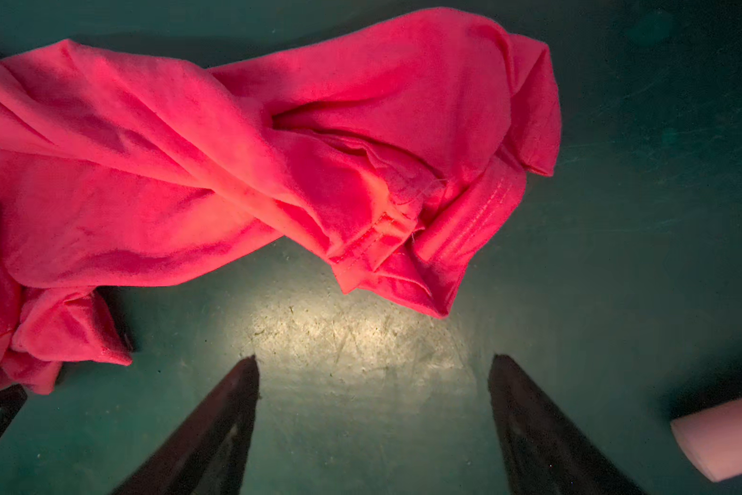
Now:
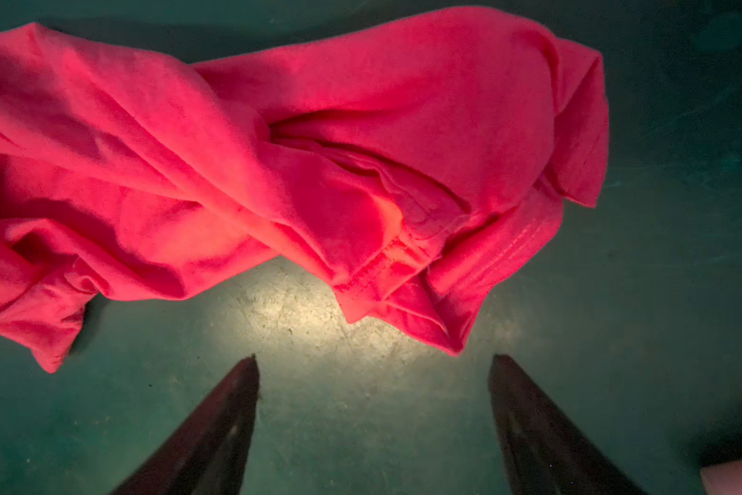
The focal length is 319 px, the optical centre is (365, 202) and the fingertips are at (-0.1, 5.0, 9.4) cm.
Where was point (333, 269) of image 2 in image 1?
[329, 237]
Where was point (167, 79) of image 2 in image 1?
[185, 79]
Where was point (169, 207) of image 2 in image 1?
[182, 197]
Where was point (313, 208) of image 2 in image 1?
[310, 182]
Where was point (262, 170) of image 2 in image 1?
[266, 147]
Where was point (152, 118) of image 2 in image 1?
[171, 112]
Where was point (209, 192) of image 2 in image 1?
[218, 177]
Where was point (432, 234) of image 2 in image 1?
[411, 198]
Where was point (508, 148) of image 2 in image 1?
[472, 123]
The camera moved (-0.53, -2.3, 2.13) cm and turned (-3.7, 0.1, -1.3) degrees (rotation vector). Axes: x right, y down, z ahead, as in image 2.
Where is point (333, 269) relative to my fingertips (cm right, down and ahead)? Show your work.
Same point in image 1: (329, 237)
Lens distortion: small
With the camera's turn undone = (329, 237) rotated by (3.7, -0.1, 1.3) degrees = (328, 215)
Parallax in y = 215 - 269 = -54 px
Pixels from centre = 215 - 202 = 13 px
Depth = (focal length × move down - pixels from centre × move ahead) / parallax = (319 × (-2.3) - 13 × 2.13) / (-54) = (-733.7 - 27.69) / (-54) = -761.39 / (-54) = 14.1 cm
Right of the camera ≈ -1.4 cm
Down from the camera ≈ 2.8 cm
From the fingertips = (right, down, depth) - fingertips = (-1.4, 2.8, 14.1) - (-0.1, 5.0, 9.4) = (-1.3, -2.2, 4.7) cm
If I closed now, would that point be between the fingertips? no
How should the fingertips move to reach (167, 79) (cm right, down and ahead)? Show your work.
Same point in image 1: (185, 79)
Lens distortion: small
With the camera's turn undone = (185, 79) rotated by (3.7, -0.1, 1.3) degrees = (182, 50)
Parallax in y = 50 - 79 = -29 px
Pixels from centre = 50 - 202 = -152 px
Depth = (focal length × move down - pixels from centre × move ahead) / parallax = (319 × (-2.3) - (-152) × 2.13) / (-29) = (-733.7 - (-323.76)) / (-29) = -409.94 / (-29) = 14.1 cm
Right of the camera ≈ -8.8 cm
Down from the camera ≈ -5.1 cm
From the fingertips = (right, down, depth) - fingertips = (-8.8, -5.1, 14.1) - (-0.1, 5.0, 9.4) = (-8.7, -10.1, 4.7) cm
If I closed now, would that point be between the fingertips? no
